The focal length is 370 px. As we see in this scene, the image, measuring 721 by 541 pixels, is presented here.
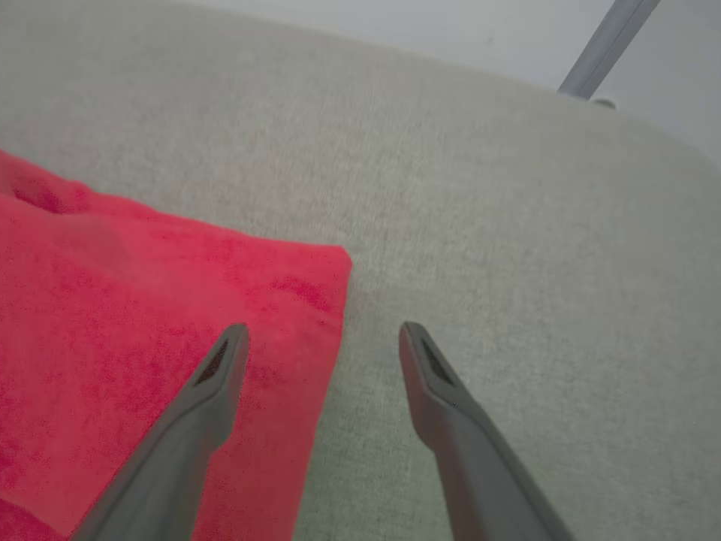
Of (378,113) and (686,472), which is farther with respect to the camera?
(378,113)

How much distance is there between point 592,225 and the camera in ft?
0.79

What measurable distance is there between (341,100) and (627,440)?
253mm

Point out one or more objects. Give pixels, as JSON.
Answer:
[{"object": "red garment", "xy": [58, 315]}]

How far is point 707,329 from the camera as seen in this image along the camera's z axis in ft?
0.72

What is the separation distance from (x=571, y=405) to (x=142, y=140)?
0.869 feet

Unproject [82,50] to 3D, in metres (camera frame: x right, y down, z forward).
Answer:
(-0.203, -0.162, 0.240)

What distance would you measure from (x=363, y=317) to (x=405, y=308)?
22 millimetres

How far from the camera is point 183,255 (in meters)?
0.15

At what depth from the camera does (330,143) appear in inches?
9.21

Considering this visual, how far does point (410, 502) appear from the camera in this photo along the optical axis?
0.486 feet

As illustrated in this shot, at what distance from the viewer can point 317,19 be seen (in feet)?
1.52

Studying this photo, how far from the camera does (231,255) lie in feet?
0.51

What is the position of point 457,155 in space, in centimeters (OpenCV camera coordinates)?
(6.3, -7.7, 25.5)

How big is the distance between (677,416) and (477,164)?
17.1 centimetres

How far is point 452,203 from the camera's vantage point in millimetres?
229

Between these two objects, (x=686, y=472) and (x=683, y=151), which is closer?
(x=686, y=472)
